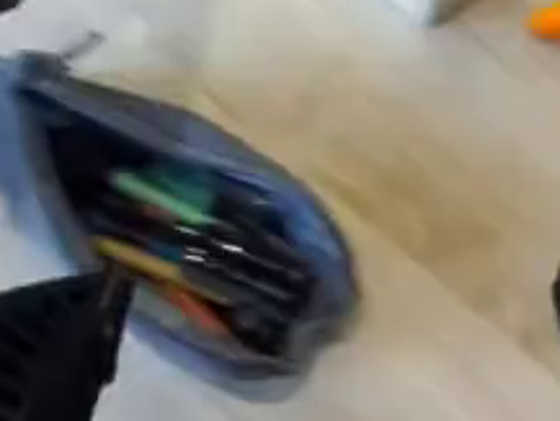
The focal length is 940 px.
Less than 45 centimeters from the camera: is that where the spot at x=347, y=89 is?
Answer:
nope
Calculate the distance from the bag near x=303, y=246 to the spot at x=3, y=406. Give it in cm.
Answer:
Roughly 34.1 centimeters.
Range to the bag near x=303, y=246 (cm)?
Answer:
Looks like 48.0 centimeters.
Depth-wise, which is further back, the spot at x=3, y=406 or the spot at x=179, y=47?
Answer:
That would be the spot at x=179, y=47.
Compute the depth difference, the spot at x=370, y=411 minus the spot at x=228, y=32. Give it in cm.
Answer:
Depth difference is -8.0 centimeters.
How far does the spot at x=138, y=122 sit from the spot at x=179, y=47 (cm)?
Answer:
roughly 12.7 centimeters
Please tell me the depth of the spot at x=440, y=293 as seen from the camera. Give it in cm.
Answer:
52.5 centimeters or so.
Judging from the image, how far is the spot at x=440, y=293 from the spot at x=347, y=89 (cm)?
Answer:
roughly 13.7 centimeters
